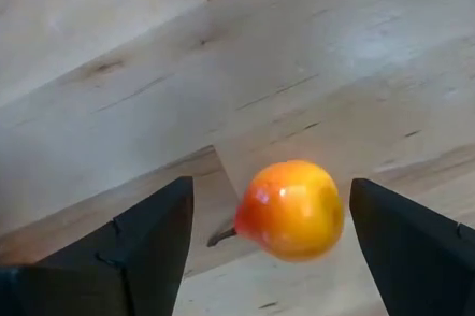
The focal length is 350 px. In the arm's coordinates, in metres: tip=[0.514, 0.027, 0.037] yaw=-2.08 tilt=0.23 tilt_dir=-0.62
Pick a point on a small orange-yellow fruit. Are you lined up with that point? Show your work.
Small orange-yellow fruit: pixel (289, 209)
Where the gripper would land: (268, 193)
Gap right in the image ≈ 0.006 m
Gap up in the image ≈ -0.005 m
Image right, in the arm's axes = (cos(yaw), sin(yaw)) = (cos(-2.08), sin(-2.08)) = (-0.487, -0.873)
Image up, in the arm's axes = (-sin(yaw), cos(yaw)) = (0.873, -0.487)
Move = gap right × image right + gap up × image up = 0.006 × (-0.487, -0.873) + (-0.005) × (0.873, -0.487) = (-0.007, -0.003) m
New position = tip + move = (0.514, 0.027) + (-0.007, -0.003) = (0.507, 0.024) m
Distance to move = √((-0.007)² + (-0.003)²) = 0.008 m
Lined up (within 0.02 m)? 0.008 < 0.02, so yes
